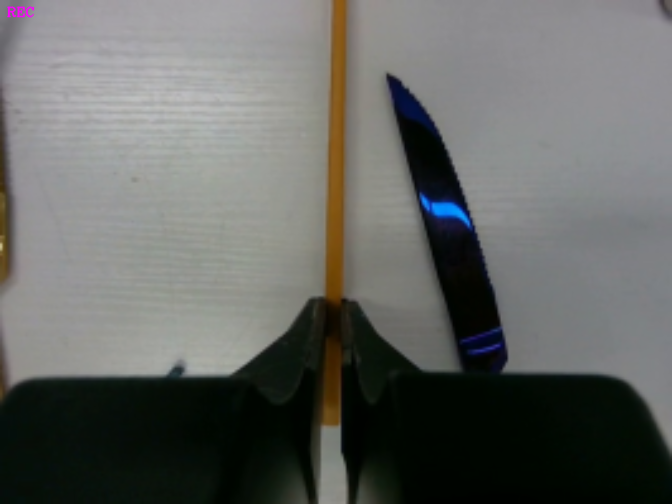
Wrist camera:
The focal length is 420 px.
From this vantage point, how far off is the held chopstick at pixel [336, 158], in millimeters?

149 millimetres.

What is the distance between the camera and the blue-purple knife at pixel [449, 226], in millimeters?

155 millimetres.

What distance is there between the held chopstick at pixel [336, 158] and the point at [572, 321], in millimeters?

116 millimetres.

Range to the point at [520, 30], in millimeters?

150 millimetres.

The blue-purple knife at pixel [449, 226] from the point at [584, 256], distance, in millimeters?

58 millimetres.

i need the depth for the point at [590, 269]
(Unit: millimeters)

164 millimetres.

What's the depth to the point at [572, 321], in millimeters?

167 millimetres.

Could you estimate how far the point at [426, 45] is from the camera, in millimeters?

148 millimetres.

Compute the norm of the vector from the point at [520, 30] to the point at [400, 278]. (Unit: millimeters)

101 millimetres.

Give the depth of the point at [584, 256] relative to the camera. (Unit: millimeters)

163 millimetres.

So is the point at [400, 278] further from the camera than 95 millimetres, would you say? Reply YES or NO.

YES.

